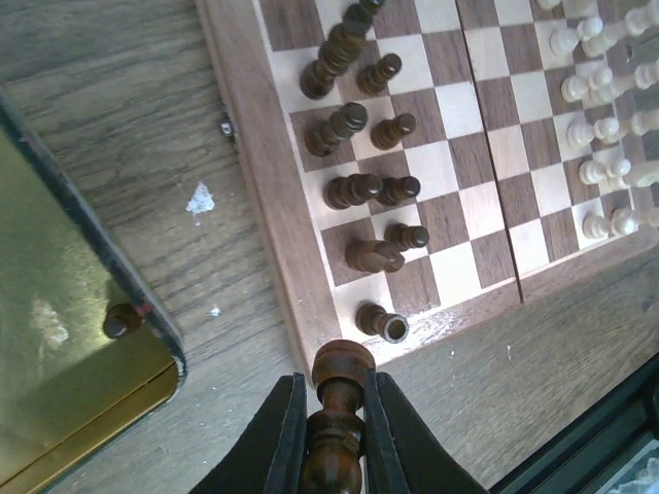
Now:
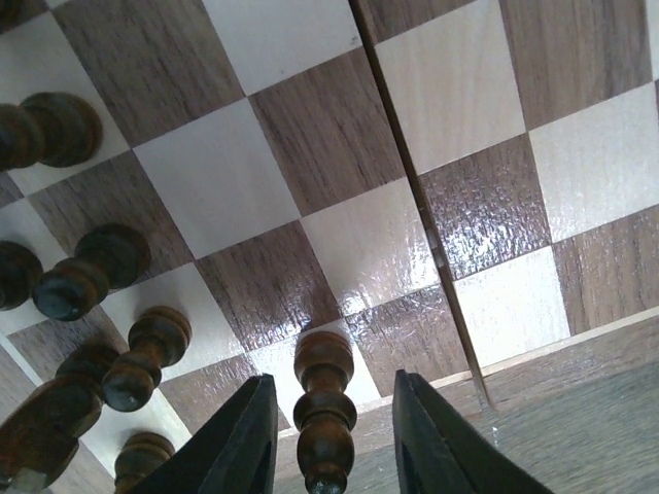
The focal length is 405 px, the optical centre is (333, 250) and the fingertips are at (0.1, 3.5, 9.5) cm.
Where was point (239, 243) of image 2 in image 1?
[435, 197]
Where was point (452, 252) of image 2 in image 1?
[509, 215]
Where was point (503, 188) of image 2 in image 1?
[524, 191]
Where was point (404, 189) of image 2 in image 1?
[493, 185]
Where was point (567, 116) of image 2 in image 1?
[541, 169]
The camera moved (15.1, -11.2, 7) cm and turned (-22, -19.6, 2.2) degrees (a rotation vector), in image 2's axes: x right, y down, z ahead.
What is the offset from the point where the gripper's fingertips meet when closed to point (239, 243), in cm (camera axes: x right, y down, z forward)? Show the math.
Same point in image 1: (435, 197)
Lens distortion: small
Corrected for the turn = (435, 197) rotated by (22, 19.6, -2.2) degrees = (631, -17)
Parallax in x = 631 − 239 = 392 px
Pixels from centre = 631 − 333 = 298 px
Depth = (focal length × move right − pixels from centre × move ahead) / parallax = (405 × 15.1 − 298 × 7) / 392 = (6115.5 − 2086) / 392 = 4029.5 / 392 = 10.3 cm
Right of the camera = (x − centre x) × depth / focal length = (239 − 333) × 10.3 / 405 = -2.4 cm
Down from the camera = (y − centre y) × depth / focal length = (243 − 250) × 10.3 / 405 = -0.2 cm
Offset = (right, down, depth) − fingertips = (-2.4, -0.2, 10.3) − (0.1, 3.5, 9.5) = (-2.5, -3.7, 0.8) cm
Is that point where the fingertips would close? no
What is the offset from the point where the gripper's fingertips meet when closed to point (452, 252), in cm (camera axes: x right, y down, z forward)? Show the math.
Same point in image 1: (509, 215)
Lens distortion: small
Corrected for the turn = (509, 215) rotated by (22, 19.6, -2.2) degrees = (753, -8)
Parallax in x = 753 − 452 = 301 px
Pixels from centre = 753 − 333 = 420 px
Depth = (focal length × move right − pixels from centre × move ahead) / parallax = (405 × 15.1 − 420 × 7) / 301 = (6115.5 − 2940) / 301 = 3175.5 / 301 = 10.5 cm
Right of the camera = (x − centre x) × depth / focal length = (452 − 333) × 10.5 / 405 = 3.1 cm
Down from the camera = (y − centre y) × depth / focal length = (252 − 250) × 10.5 / 405 = 0.1 cm
Offset = (right, down, depth) − fingertips = (3.1, 0.1, 10.5) − (0.1, 3.5, 9.5) = (3.0, -3.4, 1.0) cm
Is that point where the fingertips would close? no
